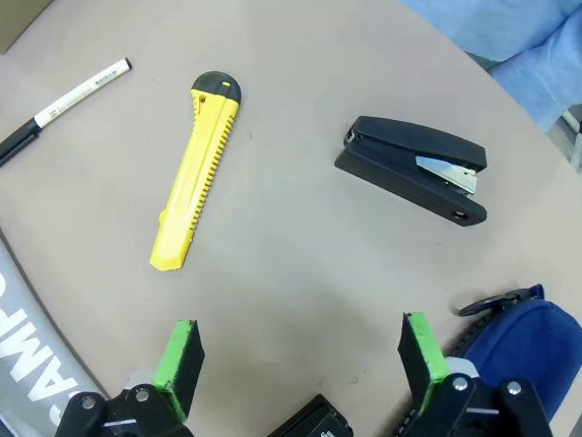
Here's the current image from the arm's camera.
estimated depth of the point at x=306, y=199:
0.26 metres
pixel of the yellow utility knife:
x=197, y=172
the black-and-white marker distance from viewpoint:
0.24 metres
straight-line distance the navy pouch seen at x=519, y=345 to the point at x=273, y=290:
0.19 metres
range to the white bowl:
not in view
